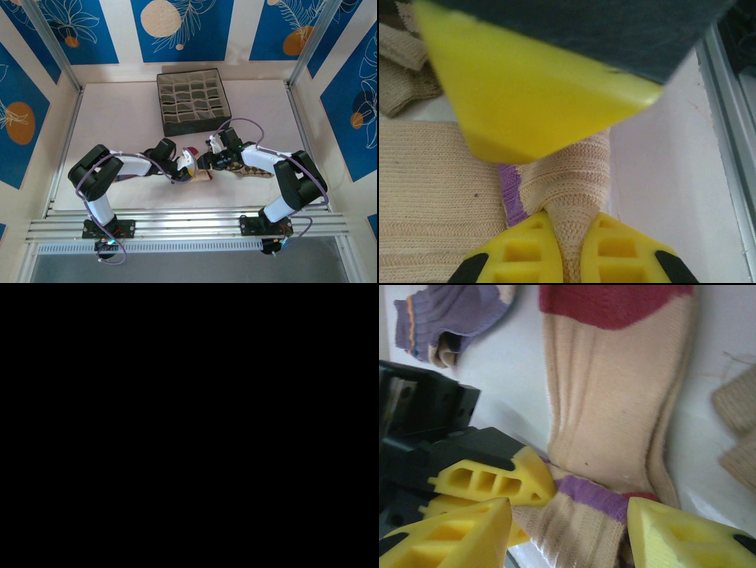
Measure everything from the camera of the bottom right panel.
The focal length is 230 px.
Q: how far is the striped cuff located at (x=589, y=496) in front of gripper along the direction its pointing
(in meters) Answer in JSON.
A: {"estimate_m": 0.019}
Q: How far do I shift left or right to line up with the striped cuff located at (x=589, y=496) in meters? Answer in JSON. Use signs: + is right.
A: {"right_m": 0.010}
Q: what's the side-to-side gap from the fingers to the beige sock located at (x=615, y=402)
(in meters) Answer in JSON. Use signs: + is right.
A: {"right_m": 0.022}
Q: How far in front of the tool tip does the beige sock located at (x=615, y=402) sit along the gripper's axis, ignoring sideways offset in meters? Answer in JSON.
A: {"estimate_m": 0.039}
